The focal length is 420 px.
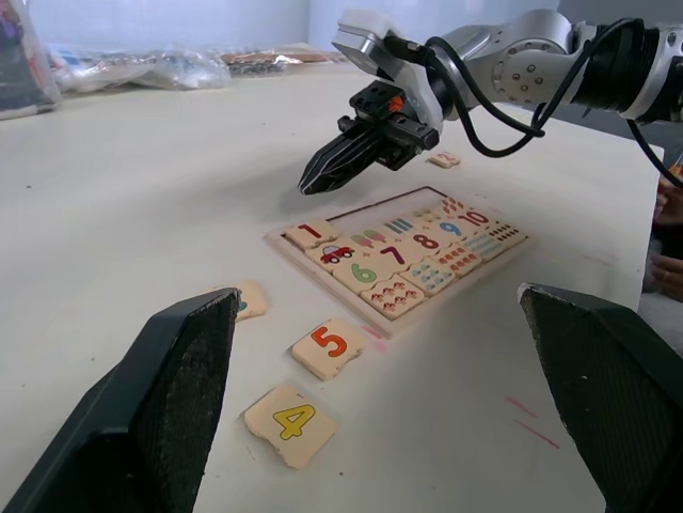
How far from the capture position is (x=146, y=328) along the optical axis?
0.073 metres

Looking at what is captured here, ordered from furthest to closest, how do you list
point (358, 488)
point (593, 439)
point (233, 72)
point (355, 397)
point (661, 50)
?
point (233, 72), point (661, 50), point (355, 397), point (358, 488), point (593, 439)

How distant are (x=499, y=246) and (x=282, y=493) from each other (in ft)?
0.825

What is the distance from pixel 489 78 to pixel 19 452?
1.190ft

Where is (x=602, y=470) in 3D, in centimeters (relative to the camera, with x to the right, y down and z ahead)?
(4.5, 3.7, 7.2)

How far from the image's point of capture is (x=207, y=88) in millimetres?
613

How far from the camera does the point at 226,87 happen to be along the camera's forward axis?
632 mm

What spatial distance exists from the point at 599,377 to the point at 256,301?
0.200 m

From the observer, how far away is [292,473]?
0.170 m

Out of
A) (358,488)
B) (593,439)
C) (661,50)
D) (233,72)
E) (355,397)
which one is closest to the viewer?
(593,439)

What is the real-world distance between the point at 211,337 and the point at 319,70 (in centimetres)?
80.7

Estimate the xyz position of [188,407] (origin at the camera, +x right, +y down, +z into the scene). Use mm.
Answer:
(-26, 26, 71)

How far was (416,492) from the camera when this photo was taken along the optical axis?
0.171 m

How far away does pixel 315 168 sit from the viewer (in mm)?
320

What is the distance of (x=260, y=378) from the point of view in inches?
8.12

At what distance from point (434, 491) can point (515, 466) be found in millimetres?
42

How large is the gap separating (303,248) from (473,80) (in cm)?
18.1

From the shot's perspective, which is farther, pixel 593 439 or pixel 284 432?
pixel 284 432

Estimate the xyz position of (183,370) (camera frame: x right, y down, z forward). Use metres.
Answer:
(-0.026, 0.019, 0.069)

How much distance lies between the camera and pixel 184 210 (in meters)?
0.326

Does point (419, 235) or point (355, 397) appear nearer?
point (355, 397)

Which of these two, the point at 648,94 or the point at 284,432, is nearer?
the point at 284,432

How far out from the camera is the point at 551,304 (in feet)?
0.297
